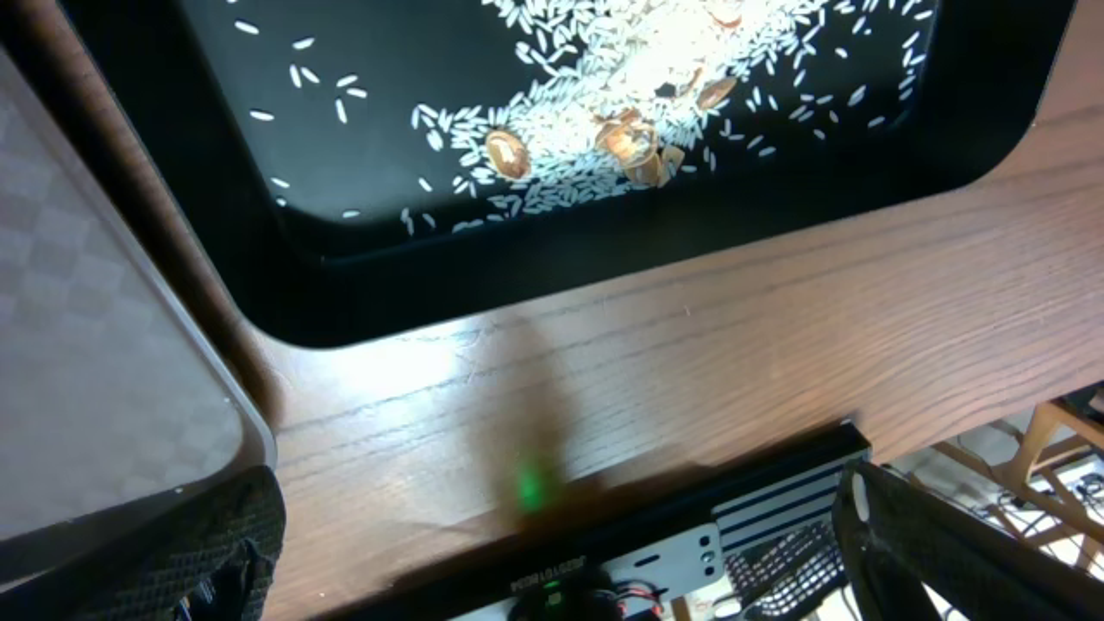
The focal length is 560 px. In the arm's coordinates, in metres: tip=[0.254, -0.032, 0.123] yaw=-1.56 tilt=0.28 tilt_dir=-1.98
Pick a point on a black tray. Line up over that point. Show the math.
Black tray: pixel (335, 282)
Spot straight below the gripper: (456, 219)
Gap right in the picture ≈ -0.046 m
Gap up in the picture ≈ -0.018 m
Picture right, in the arm's axes = (cos(yaw), sin(yaw)) = (cos(-1.56), sin(-1.56)) = (0.011, -1.000)
Picture up, in the arm's axes = (-sin(yaw), cos(yaw)) = (1.000, 0.011)
Move = gap right × picture right + gap up × picture up = -0.046 × (0.011, -1.000) + (-0.018) × (1.000, 0.011) = (-0.019, 0.046) m
Goal = tip + move = (0.254, -0.032) + (-0.019, 0.046) = (0.235, 0.014) m
Length of the move = √((-0.019)² + 0.046²) = 0.050 m
Lined up to begin with (within 0.02 m)? 0.050 ≥ 0.02, so no
